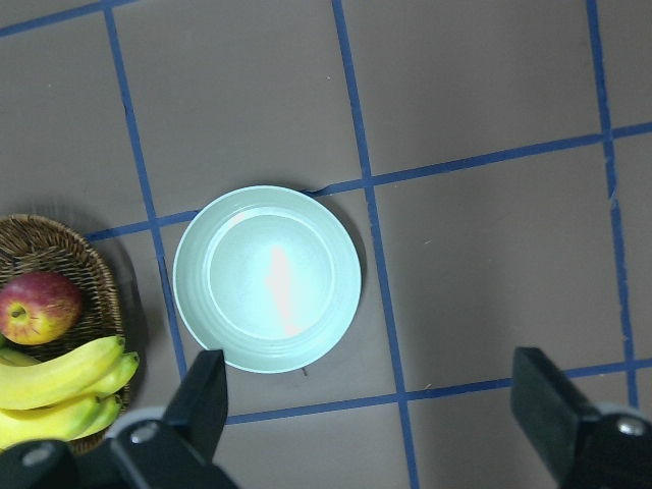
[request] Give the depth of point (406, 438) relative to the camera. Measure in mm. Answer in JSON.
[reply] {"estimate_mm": 534}
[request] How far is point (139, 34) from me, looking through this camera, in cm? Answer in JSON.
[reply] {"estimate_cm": 49.8}
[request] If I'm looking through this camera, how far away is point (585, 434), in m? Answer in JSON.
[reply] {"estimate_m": 0.106}
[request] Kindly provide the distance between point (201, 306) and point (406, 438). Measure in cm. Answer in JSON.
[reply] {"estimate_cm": 27.2}
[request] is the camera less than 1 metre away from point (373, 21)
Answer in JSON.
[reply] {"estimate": true}
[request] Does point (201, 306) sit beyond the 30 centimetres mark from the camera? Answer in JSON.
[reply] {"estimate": true}
